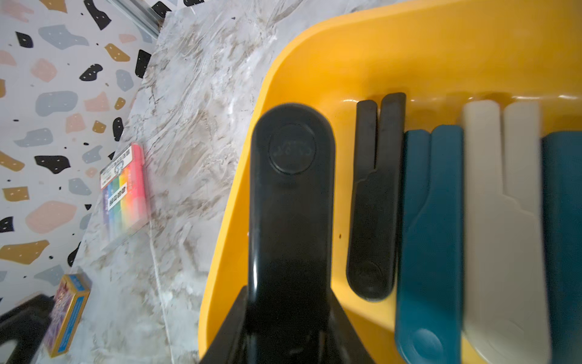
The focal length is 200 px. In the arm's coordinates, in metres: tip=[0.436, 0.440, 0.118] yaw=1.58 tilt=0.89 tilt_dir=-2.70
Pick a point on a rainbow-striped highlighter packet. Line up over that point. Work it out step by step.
Rainbow-striped highlighter packet: at (126, 207)
Spot straight below the gripper: (288, 297)
Offset right in the picture ≈ -0.299 m
Offset up in the picture ≈ 0.075 m
Picture right, in the arm's axes = (cos(yaw), sin(yaw)) = (cos(1.58), sin(1.58)) = (-0.009, 1.000)
Picture up, in the arm's axes = (-sin(yaw), cos(yaw)) = (-1.000, -0.009)
Move = offset right × picture right + offset up × picture up = -0.299 × (-0.009, 1.000) + 0.075 × (-1.000, -0.009) = (-0.072, -0.300) m
Goal = tip + move = (0.436, 0.440) + (-0.072, -0.300) = (0.364, 0.140) m
Distance to move = √((-0.072)² + (-0.300)²) = 0.309 m
Already lined up (within 0.02 m)? 0.309 ≥ 0.02, so no
